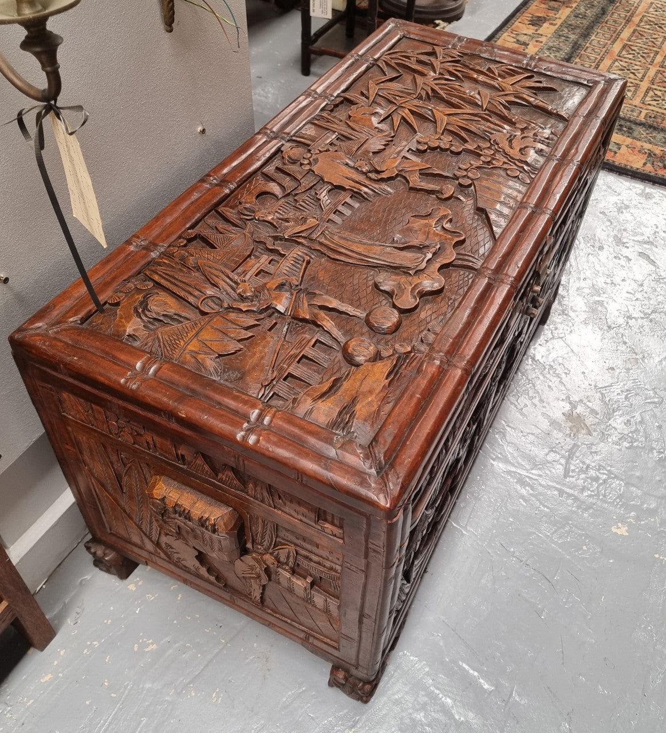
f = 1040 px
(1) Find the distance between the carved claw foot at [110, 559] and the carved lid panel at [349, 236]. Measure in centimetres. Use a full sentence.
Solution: The carved claw foot at [110, 559] and the carved lid panel at [349, 236] sit about 50.9 centimetres from each other.
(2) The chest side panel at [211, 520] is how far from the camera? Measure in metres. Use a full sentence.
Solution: The chest side panel at [211, 520] sits 1.090 metres from the camera.
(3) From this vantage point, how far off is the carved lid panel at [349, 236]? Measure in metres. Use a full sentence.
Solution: From the viewpoint of this photo, the carved lid panel at [349, 236] is 1.217 metres away.
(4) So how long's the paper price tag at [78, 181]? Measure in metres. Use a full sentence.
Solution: The longest visible dimension of the paper price tag at [78, 181] is 0.137 metres.
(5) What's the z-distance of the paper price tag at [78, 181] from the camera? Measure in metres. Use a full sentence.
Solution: From where the picture was taken, the paper price tag at [78, 181] is about 0.994 metres away.
